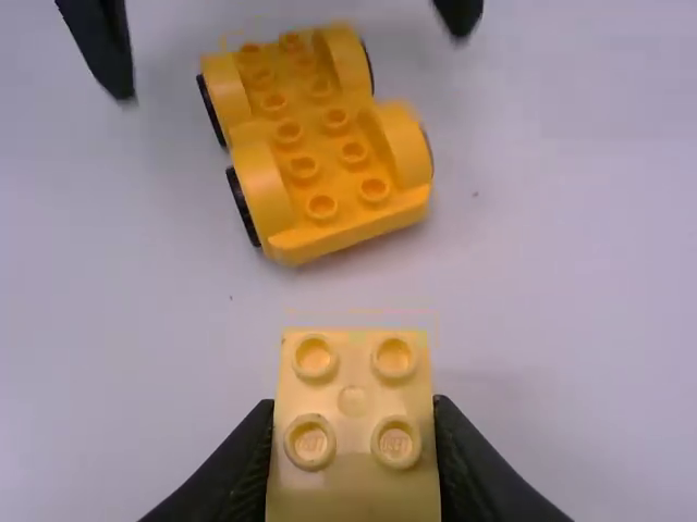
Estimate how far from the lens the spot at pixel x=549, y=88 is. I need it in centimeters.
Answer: 17.5 centimeters.
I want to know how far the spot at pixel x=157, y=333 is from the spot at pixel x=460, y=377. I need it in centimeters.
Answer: 9.0 centimeters.
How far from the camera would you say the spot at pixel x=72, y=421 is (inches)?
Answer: 4.6 inches.
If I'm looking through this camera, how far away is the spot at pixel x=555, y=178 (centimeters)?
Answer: 15.1 centimeters.
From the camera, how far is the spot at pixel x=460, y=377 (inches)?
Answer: 4.6 inches.
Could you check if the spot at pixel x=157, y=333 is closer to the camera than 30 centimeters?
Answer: Yes.
